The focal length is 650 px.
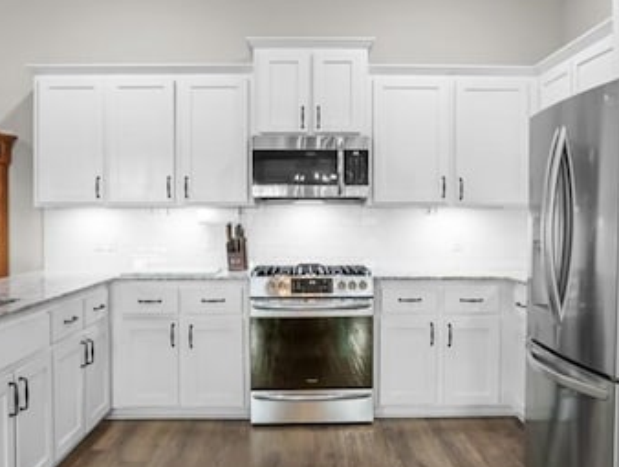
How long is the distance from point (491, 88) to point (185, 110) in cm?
212

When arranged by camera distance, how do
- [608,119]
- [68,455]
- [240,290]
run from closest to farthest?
[608,119]
[68,455]
[240,290]

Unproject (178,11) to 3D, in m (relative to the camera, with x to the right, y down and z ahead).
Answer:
(-0.97, -1.65, 4.79)

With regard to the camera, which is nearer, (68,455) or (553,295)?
(553,295)

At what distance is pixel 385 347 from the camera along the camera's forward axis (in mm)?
4237

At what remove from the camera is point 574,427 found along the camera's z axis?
8.71ft

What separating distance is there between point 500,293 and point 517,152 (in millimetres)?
1011

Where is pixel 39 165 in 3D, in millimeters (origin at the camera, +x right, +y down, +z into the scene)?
(-1863, -468, 4464)

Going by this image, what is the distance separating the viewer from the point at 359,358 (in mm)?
4153

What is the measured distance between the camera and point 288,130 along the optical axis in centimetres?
433

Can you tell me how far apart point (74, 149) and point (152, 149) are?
0.54m

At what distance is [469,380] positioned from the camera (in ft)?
13.9

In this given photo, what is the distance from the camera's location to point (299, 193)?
174 inches

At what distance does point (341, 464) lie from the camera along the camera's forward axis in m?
3.51

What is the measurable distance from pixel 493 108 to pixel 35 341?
3245 mm

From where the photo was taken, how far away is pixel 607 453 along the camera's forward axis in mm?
2420

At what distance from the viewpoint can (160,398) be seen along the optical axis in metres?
4.23

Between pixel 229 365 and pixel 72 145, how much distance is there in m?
1.85

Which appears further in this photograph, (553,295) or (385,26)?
(385,26)

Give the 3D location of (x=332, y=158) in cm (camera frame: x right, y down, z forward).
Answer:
(16, -52, 444)

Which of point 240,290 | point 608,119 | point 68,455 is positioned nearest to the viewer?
point 608,119

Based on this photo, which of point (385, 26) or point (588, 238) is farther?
point (385, 26)

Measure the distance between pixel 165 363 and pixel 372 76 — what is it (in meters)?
2.39
